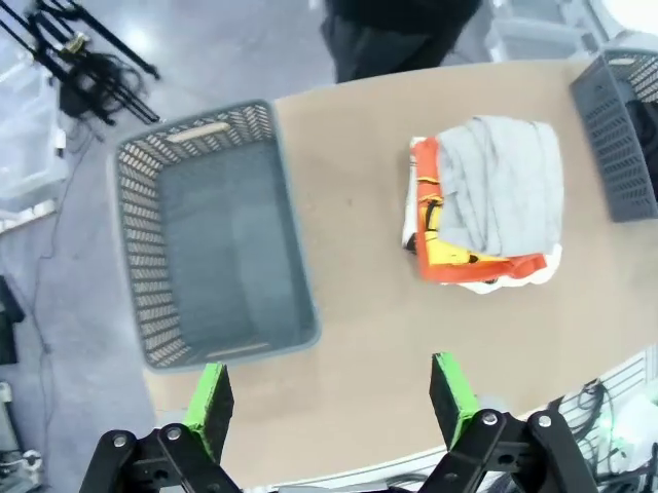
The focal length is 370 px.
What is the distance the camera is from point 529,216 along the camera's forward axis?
1.336ft

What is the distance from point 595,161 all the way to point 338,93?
480mm

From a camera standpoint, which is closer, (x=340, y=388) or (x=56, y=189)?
(x=340, y=388)

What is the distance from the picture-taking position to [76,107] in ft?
4.72

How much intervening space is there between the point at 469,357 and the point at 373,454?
8.29 inches

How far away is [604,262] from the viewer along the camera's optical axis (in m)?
0.53

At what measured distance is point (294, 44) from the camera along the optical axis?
4.800ft

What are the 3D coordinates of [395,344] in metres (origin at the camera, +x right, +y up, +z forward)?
(0.101, -0.142, 0.523)

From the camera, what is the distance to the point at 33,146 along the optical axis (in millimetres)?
1408

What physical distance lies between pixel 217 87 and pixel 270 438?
4.623ft

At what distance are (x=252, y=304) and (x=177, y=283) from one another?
0.12m

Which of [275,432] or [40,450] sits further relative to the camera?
[40,450]

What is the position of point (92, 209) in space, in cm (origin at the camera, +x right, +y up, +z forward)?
(-103.9, 17.1, 141.8)

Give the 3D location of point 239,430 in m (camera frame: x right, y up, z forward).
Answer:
(-0.134, -0.283, 0.514)

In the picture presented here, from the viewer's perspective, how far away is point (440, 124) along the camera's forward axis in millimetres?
544

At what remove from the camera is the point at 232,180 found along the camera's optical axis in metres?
0.54

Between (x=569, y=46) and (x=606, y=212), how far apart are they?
1499mm

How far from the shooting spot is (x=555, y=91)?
1.794 ft

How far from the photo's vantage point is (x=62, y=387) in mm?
1347

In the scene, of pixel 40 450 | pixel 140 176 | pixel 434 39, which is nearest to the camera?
pixel 140 176

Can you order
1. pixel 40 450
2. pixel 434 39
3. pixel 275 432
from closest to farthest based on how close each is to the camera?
pixel 275 432 < pixel 434 39 < pixel 40 450

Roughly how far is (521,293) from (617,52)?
1.525 ft

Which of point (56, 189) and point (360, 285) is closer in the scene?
point (360, 285)
